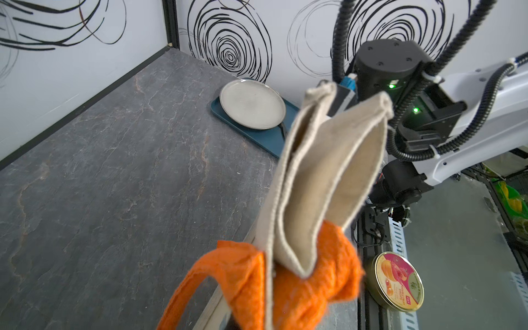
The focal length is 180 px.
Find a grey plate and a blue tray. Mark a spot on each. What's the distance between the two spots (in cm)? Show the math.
Grey plate: at (252, 103), depth ≈ 57.4 cm
Blue tray: at (268, 139), depth ≈ 52.7 cm
Gap in the image plane ≈ 12.1 cm
Depth gap = 57.4 - 52.7 = 4.7 cm
Straight-line distance = √(gap in the image plane² + depth gap²) = √(12.1² + 4.7²) = 13.0 cm
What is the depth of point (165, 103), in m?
0.51
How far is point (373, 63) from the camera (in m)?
0.18
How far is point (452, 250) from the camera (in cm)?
49.1
